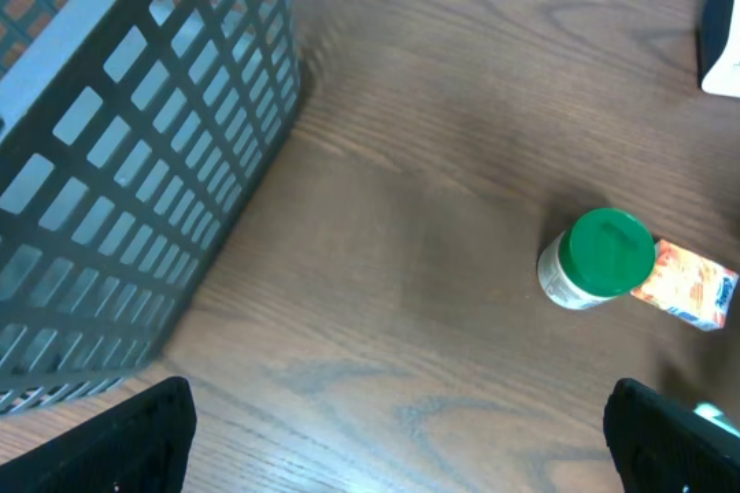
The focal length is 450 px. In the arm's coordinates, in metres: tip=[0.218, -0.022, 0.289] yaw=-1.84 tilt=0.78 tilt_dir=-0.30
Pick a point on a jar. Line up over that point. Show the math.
Jar: pixel (595, 264)
Spot straight below the gripper: (383, 397)
Error right in the picture ≈ 0.155 m
Error up in the picture ≈ 0.096 m
Picture right, in the arm's axes = (cos(yaw), sin(yaw)) = (cos(-1.84), sin(-1.84)) = (-0.266, -0.964)
Picture up, in the arm's axes = (-sin(yaw), cos(yaw)) = (0.964, -0.266)
Move = error right · picture right + error up · picture up = 0.155 · (-0.266, -0.964) + 0.096 · (0.964, -0.266) = (0.051, -0.175) m
Target = tip + move = (0.218, -0.022) + (0.051, -0.175) = (0.269, -0.197) m
Distance to move = √(0.051² + (-0.175)²) = 0.182 m
Lined up to begin with (within 0.02 m)? 0.182 ≥ 0.02, so no
